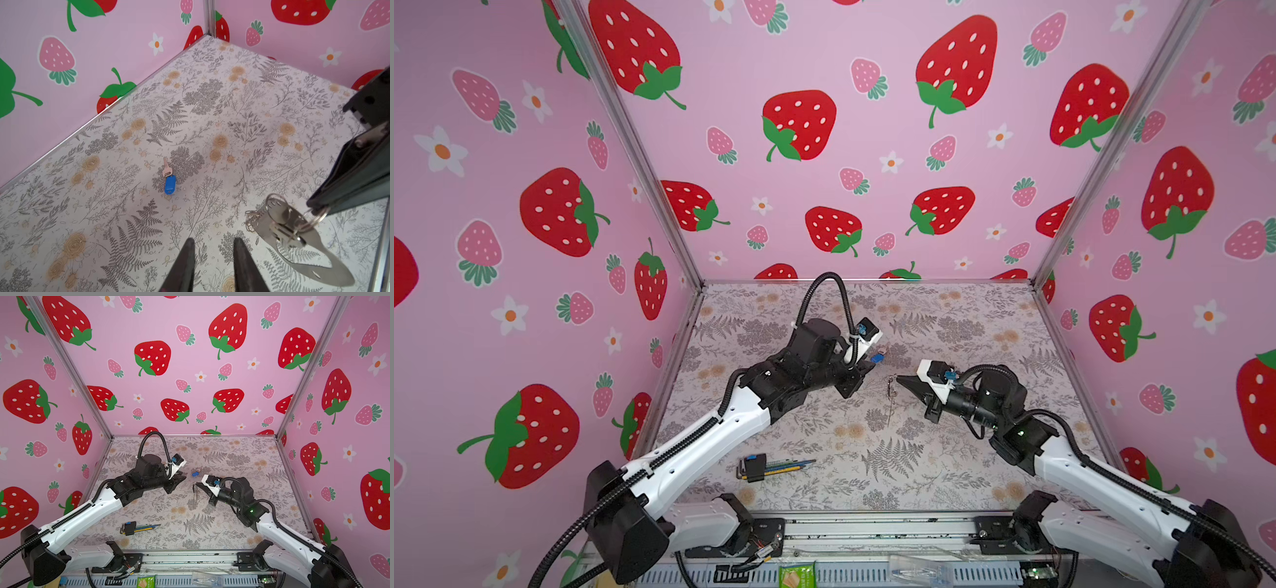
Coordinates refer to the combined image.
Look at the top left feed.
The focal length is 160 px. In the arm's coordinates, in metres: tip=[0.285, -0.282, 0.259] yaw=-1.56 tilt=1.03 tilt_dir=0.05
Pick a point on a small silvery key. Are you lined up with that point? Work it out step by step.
Small silvery key: pixel (166, 166)
Spot straight below the gripper: (222, 258)
Offset right in the picture ~ -0.128 m
Offset up in the picture ~ 0.178 m
Picture right, in the arm's axes = (cos(yaw), sin(yaw)) = (cos(-1.56), sin(-1.56)) = (0.011, -1.000)
Picture up, in the arm's axes = (-sin(yaw), cos(yaw)) = (1.000, 0.011)
Move = offset right * picture right + offset up * picture up = -0.128 * (0.011, -1.000) + 0.178 * (1.000, 0.011) = (0.177, 0.130) m
Goal = tip + move = (0.285, -0.282) + (0.177, 0.130) = (0.462, -0.152) m
Length of the move = sqrt(0.177**2 + 0.130**2) = 0.220 m
Lined up (within 0.02 m)? 0.220 >= 0.02, so no
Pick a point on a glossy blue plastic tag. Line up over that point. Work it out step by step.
Glossy blue plastic tag: pixel (169, 184)
Spot straight below the gripper: (222, 258)
Offset right in the picture ~ -0.112 m
Offset up in the picture ~ 0.133 m
Picture right, in the arm's axes = (cos(yaw), sin(yaw)) = (cos(-1.56), sin(-1.56)) = (0.011, -1.000)
Picture up, in the arm's axes = (-sin(yaw), cos(yaw)) = (1.000, 0.011)
Move = offset right * picture right + offset up * picture up = -0.112 * (0.011, -1.000) + 0.133 * (1.000, 0.011) = (0.132, 0.113) m
Goal = tip + move = (0.285, -0.282) + (0.132, 0.113) = (0.417, -0.169) m
Length of the move = sqrt(0.132**2 + 0.113**2) = 0.174 m
Lined up already (within 0.02 m)? 0.174 >= 0.02, so no
